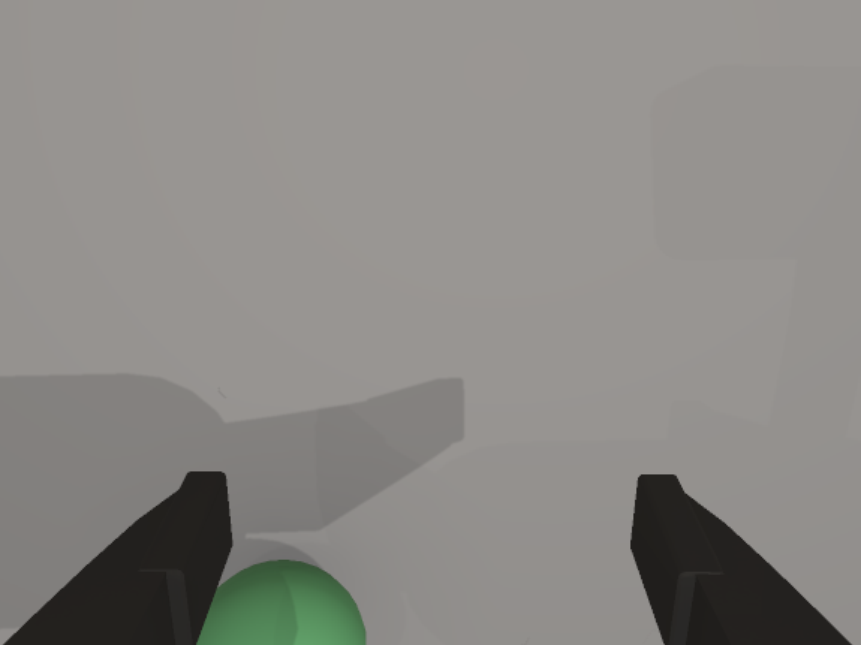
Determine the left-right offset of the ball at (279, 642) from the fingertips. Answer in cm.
left: 3.4cm
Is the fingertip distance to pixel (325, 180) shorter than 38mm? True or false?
false
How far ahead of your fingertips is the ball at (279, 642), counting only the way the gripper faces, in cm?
1.5cm
